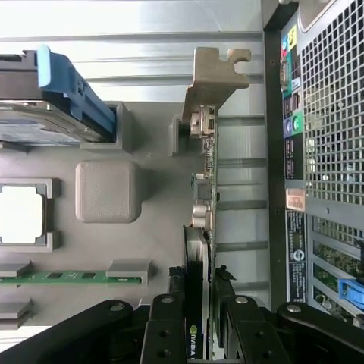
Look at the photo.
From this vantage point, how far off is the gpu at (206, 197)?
5.9 inches.
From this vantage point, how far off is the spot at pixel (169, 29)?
11.1 inches.
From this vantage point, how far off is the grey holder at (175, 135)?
9.4 inches.
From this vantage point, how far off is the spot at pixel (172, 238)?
11.0 inches.
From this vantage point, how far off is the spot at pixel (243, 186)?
11.2 inches.
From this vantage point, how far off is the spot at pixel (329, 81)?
7.4 inches.
